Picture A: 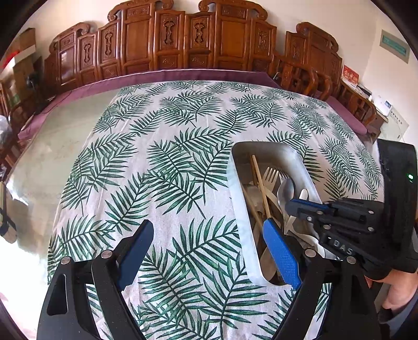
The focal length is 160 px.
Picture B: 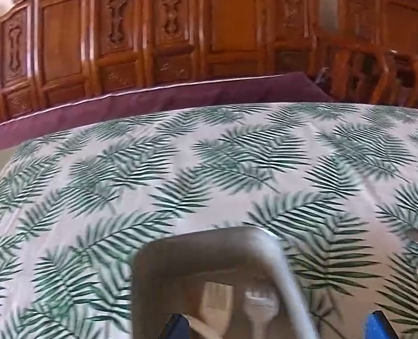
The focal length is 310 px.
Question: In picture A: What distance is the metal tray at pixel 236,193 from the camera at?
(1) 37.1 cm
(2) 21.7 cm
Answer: (2) 21.7 cm

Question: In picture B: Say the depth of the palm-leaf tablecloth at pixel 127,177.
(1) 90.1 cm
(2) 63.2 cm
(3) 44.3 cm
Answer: (3) 44.3 cm

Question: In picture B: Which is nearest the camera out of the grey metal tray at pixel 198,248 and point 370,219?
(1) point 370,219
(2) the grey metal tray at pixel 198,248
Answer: (2) the grey metal tray at pixel 198,248

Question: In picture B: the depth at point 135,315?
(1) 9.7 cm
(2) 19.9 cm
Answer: (2) 19.9 cm

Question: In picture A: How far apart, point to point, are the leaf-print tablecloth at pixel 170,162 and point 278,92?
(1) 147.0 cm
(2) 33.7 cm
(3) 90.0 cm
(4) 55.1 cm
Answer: (4) 55.1 cm

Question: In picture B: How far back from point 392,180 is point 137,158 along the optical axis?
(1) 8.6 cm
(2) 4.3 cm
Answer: (1) 8.6 cm

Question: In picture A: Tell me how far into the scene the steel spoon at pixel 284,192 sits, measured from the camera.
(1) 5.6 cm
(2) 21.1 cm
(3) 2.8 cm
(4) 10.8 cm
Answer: (2) 21.1 cm

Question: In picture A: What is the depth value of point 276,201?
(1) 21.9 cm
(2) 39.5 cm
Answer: (1) 21.9 cm

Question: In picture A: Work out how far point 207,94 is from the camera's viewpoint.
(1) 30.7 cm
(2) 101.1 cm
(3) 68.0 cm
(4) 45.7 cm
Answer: (4) 45.7 cm

